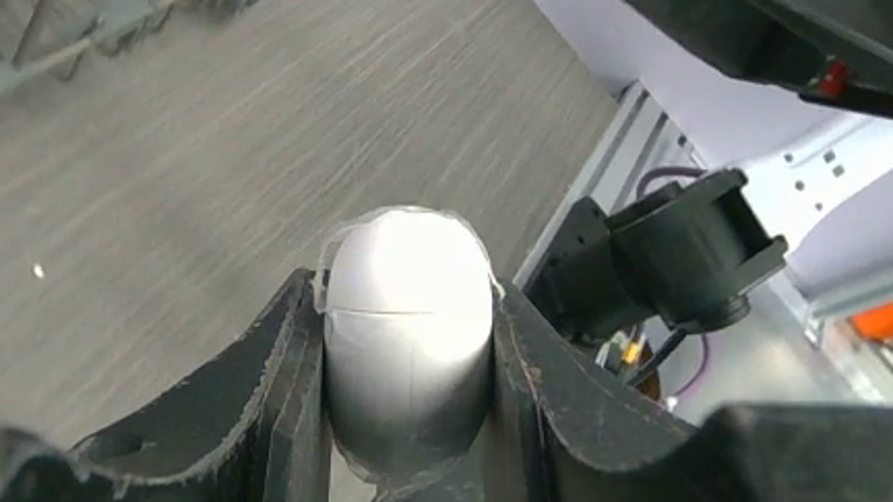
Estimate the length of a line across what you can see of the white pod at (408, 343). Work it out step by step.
Actual size ≈ 4.2 cm
Edge pixels: (408, 209), (408, 488)
Size in the image = 488 − 209 = 279 px
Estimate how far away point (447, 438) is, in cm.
11.6
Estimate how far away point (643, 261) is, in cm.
47.4
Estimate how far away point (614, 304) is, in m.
0.517
